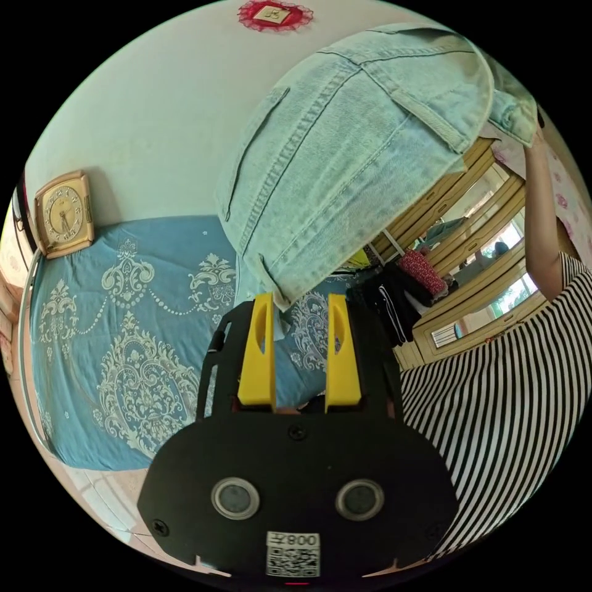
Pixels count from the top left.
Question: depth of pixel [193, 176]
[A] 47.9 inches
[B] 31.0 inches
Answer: B

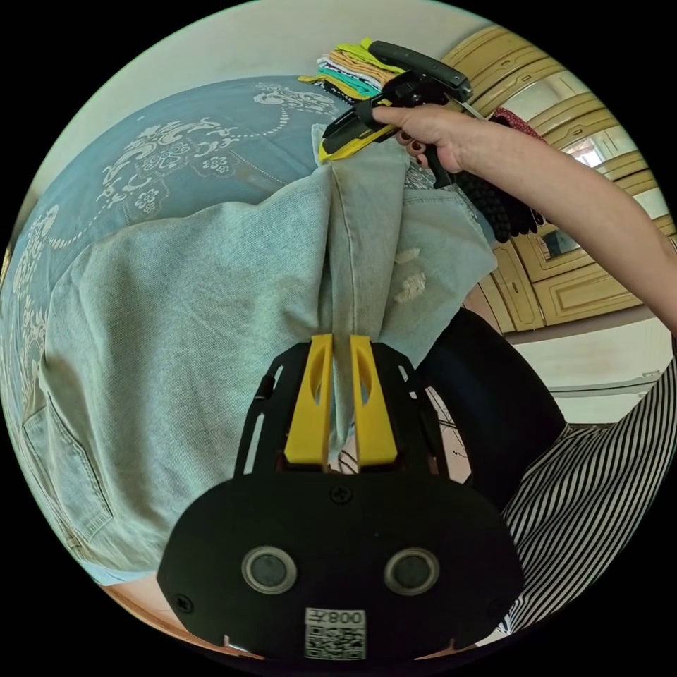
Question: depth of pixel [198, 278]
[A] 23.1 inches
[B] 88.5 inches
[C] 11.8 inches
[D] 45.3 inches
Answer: C

